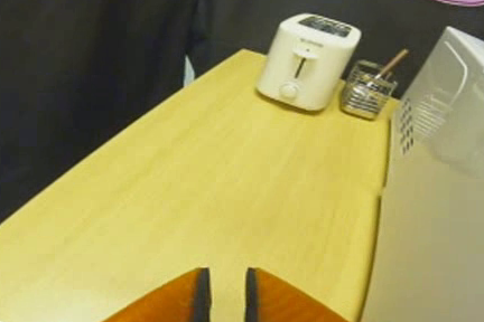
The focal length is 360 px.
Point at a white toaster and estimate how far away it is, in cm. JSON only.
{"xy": [307, 59], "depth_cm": 51.7}
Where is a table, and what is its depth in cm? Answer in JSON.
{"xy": [189, 182], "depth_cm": 39.9}
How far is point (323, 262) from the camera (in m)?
0.340
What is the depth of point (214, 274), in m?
0.305
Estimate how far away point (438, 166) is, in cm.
30.3
